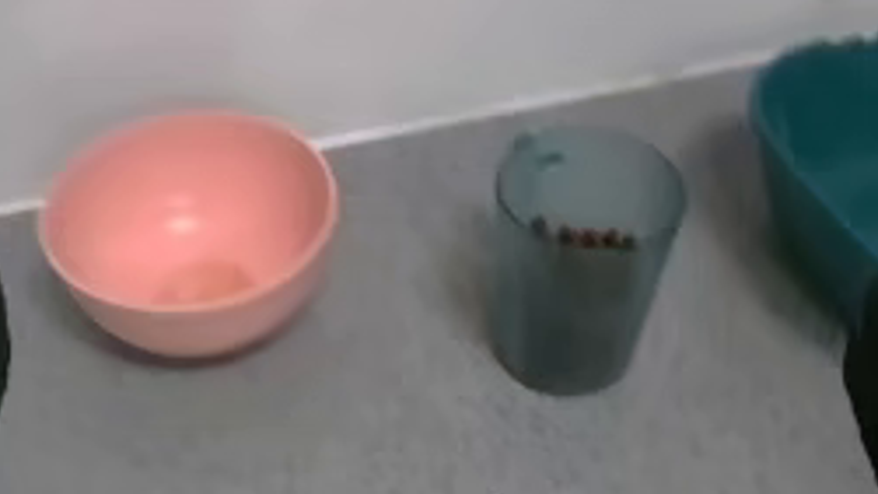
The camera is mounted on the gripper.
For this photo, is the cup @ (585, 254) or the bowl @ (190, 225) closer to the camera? The cup
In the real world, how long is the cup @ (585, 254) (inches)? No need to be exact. 5 in
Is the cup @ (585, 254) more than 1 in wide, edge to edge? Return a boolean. True
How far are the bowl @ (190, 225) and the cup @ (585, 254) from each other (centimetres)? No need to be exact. 24 cm
